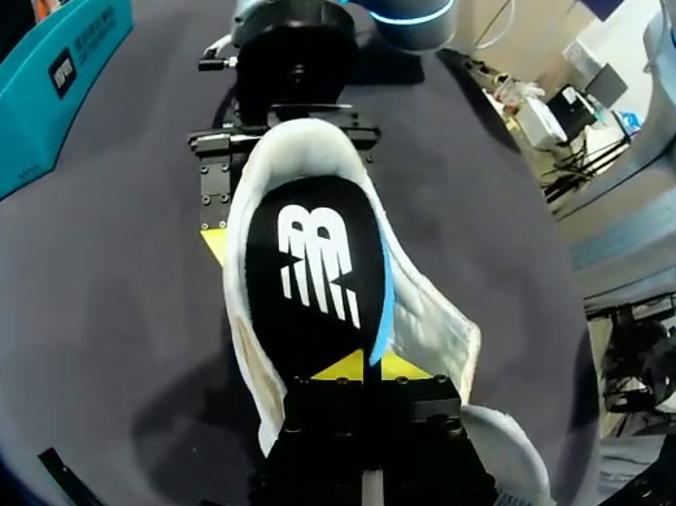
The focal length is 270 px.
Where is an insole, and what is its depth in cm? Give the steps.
Pixel: (319, 287)
Edges: (247, 296), (386, 252)
Span in the image = √((386 - 247)² + (296 - 252)²) = 146 px
True span ≈ 6.0 cm
Distance from the camera = focal length × true span / span in the image = 270 × 6.0 / 146 = 11.1 cm
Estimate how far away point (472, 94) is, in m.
0.383
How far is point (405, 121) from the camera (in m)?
0.298
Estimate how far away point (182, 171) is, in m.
0.194
